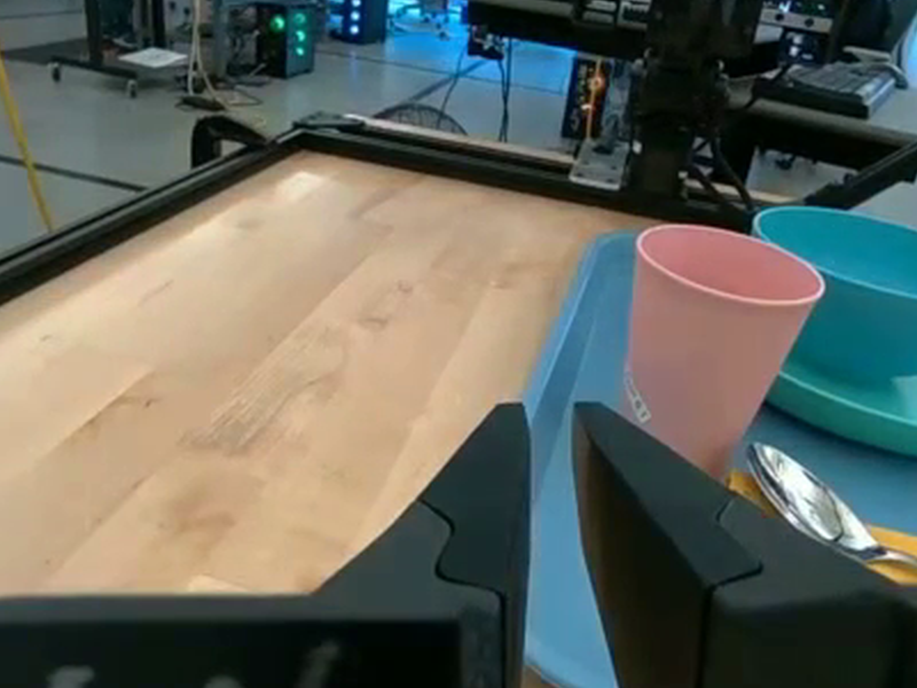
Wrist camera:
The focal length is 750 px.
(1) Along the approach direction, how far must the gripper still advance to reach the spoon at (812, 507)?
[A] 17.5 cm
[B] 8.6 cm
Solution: [A] 17.5 cm
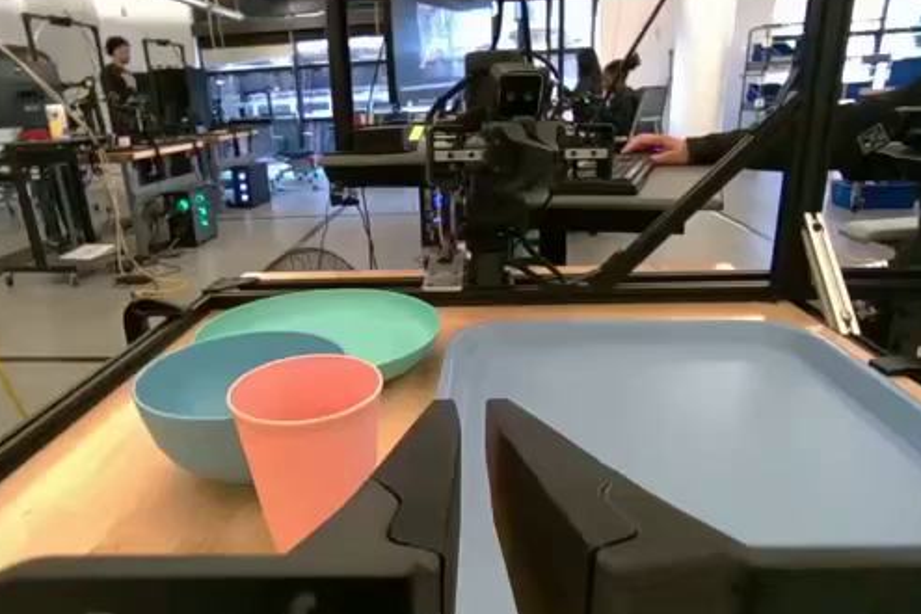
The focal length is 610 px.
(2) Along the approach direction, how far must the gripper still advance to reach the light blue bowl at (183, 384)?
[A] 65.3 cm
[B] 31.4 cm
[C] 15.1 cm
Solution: [B] 31.4 cm
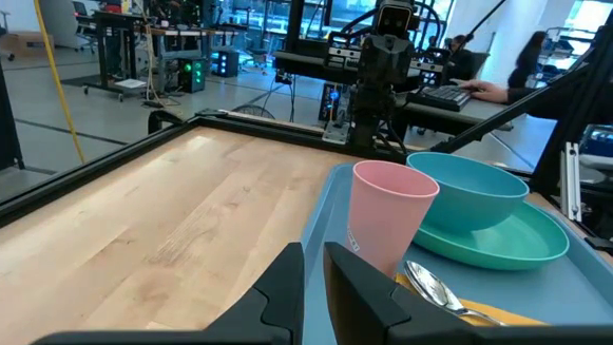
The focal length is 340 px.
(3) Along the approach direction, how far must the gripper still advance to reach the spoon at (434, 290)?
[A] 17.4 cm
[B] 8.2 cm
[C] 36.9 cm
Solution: [A] 17.4 cm
